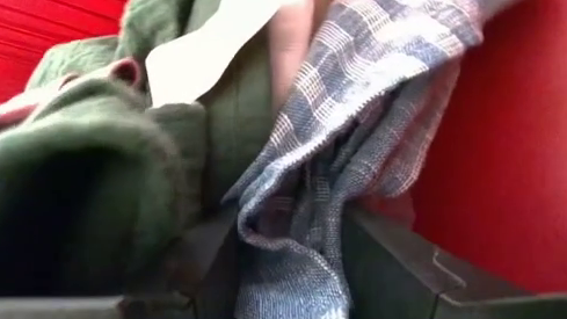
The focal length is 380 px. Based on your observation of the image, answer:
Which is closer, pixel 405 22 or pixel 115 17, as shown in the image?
pixel 405 22

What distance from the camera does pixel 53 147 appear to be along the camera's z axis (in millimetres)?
66

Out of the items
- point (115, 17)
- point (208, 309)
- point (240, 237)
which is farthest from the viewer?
point (115, 17)

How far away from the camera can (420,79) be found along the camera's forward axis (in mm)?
96

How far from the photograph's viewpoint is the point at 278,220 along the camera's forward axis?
0.098m

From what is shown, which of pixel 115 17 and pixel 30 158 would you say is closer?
pixel 30 158

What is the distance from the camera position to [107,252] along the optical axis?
76 mm

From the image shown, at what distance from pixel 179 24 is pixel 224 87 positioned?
0.124 feet

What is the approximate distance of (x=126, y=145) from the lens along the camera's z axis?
0.229ft

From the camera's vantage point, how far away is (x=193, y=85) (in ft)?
0.306

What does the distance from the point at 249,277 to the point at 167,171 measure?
0.117 ft

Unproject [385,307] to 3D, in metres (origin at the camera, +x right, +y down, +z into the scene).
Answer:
(0.020, 0.030, 0.078)

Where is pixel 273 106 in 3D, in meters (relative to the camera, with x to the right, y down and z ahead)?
(-0.003, -0.014, 0.096)

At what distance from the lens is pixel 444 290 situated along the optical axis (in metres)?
0.060

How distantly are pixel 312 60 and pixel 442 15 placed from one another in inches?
1.35

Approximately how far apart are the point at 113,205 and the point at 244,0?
0.200 ft

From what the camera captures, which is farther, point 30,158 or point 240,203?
point 240,203

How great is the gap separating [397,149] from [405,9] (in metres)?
0.037

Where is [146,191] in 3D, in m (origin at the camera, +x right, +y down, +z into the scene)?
(-0.028, 0.007, 0.074)

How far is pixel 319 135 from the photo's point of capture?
92 mm

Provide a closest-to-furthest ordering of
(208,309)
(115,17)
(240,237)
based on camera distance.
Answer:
1. (208,309)
2. (240,237)
3. (115,17)

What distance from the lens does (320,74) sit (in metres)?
0.095
